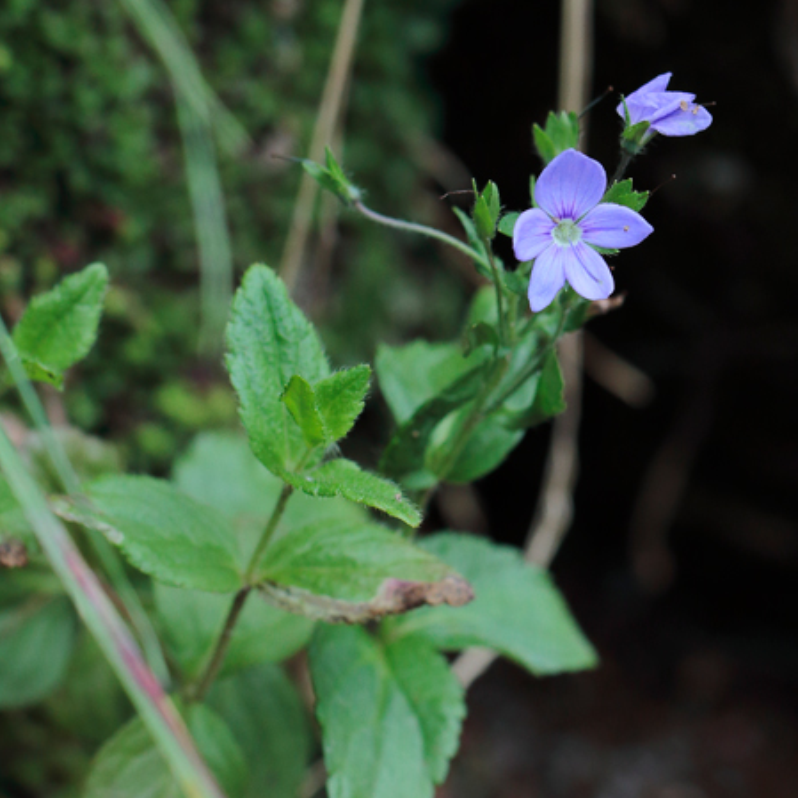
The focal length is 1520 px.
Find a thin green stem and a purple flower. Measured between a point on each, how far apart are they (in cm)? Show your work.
Thin green stem: at (240, 599), depth: about 11.4 cm
Purple flower: at (573, 230), depth: about 10.1 cm
Offset across the image: about 3.5 cm
Depth offset = 11.4 - 10.1 = 1.3 cm
Total distance = sqrt(offset across the image^2 + depth offset^2) = sqrt(3.5^2 + 1.3^2) = 3.7 cm
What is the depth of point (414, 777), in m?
0.111
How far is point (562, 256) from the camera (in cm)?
10.0
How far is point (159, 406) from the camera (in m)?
0.161
